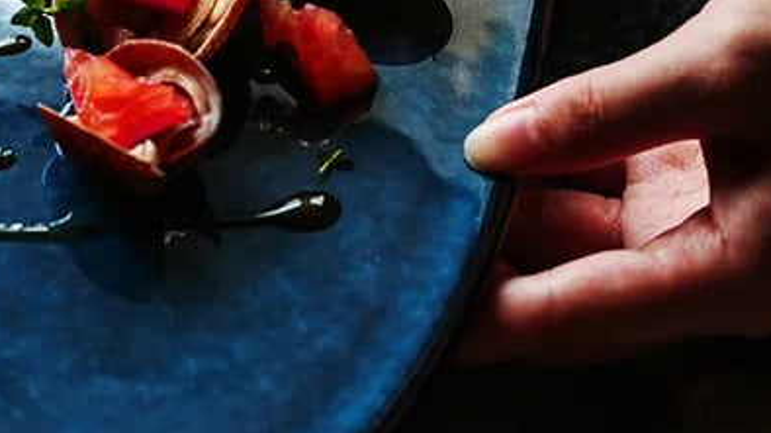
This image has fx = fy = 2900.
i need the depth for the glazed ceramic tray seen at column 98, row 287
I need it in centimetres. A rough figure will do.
The camera is 72 centimetres from the glazed ceramic tray seen at column 98, row 287.
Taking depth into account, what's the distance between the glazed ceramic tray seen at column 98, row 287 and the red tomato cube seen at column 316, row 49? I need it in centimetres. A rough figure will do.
It comes to 9 centimetres.
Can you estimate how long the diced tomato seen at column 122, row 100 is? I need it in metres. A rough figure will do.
That's around 0.03 metres.
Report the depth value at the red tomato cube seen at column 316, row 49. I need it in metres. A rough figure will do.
0.76 metres from the camera.
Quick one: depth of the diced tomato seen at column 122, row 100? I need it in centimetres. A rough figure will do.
I'd estimate 74 centimetres.
